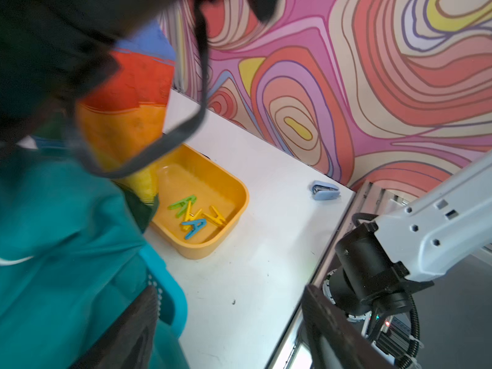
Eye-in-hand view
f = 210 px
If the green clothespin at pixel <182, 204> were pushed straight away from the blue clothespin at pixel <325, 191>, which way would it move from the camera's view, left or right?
Left.
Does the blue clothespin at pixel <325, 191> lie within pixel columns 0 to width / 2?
No.
